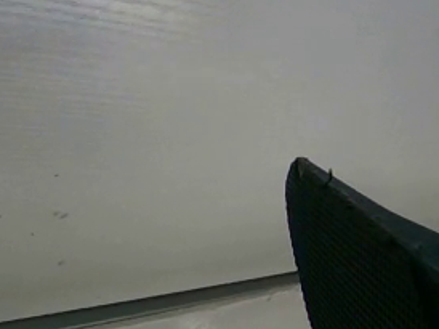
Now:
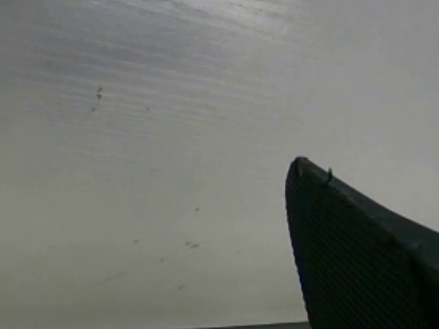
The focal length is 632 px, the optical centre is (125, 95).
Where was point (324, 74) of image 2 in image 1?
[146, 23]
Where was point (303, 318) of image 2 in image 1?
[194, 285]
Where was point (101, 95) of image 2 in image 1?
out of view
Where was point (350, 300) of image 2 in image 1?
on the gripper
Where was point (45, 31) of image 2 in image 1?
out of view
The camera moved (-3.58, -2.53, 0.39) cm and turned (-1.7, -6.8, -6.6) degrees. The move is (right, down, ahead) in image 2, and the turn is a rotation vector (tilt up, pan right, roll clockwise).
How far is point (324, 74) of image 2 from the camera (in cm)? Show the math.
In image 1: (146, 23)
Lens distortion: small
With the camera's turn undone = (146, 23) rotated by (1.7, 6.8, 6.6) degrees = (231, 10)
Shift in x = 231 - 324 = -93 px
Pixels from centre = 231 - 125 = 106 px
Depth = (focal length · move right - pixels from centre · move ahead) / shift = (632 · (-3.58) - 106 · 0.39) / (-93) = (-2262.56 - 41.34) / (-93) = -2303.9 / (-93) = 24.8 cm
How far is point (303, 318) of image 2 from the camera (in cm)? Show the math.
In image 1: (194, 285)
Lens distortion: small
With the camera's turn undone = (194, 285) rotated by (1.7, 6.8, 6.6) degrees = (248, 279)
Shift in x = 248 - 303 = -55 px
Pixels from centre = 248 - 125 = 123 px
Depth = (focal length · move right - pixels from centre · move ahead) / shift = (632 · (-3.58) - 123 · 0.39) / (-55) = (-2262.56 - 47.97) / (-55) = -2310.53 / (-55) = 42.0 cm
